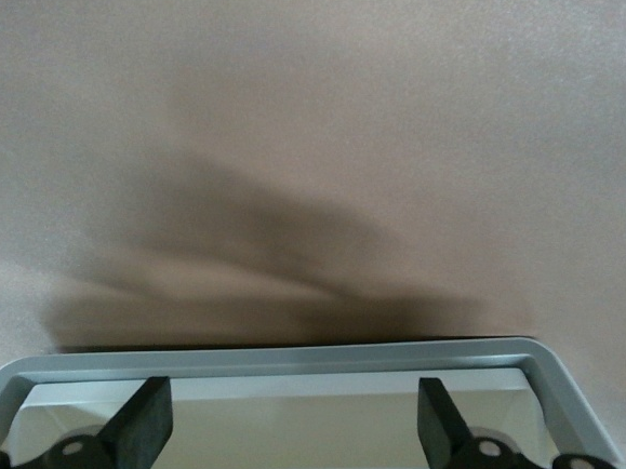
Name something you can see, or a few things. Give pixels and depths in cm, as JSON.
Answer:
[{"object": "drawer", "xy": [297, 360], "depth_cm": 20.7}]

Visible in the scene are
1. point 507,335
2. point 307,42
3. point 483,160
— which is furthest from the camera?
point 507,335

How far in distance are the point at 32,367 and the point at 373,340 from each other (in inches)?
6.86

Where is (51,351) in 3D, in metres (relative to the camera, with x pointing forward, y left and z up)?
(0.231, 0.144, -0.065)

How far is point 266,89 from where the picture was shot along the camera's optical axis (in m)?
0.146

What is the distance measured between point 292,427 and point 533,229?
15.2 centimetres

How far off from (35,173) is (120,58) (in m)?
0.063

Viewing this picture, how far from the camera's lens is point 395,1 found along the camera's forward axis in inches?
5.11

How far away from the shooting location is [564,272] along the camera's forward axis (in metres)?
0.189

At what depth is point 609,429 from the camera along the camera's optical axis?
0.864ft

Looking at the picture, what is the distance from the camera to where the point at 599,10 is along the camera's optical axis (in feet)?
0.423

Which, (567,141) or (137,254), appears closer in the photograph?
(567,141)

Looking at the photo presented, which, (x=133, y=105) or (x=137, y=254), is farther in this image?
(x=137, y=254)

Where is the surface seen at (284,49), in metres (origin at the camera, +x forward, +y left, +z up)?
(0.139, 0.009, 0.061)

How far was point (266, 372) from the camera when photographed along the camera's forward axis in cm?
20.7

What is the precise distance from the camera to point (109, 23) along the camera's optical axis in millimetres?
136

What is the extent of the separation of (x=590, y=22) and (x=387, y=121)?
0.069 meters

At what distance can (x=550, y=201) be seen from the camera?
0.168m
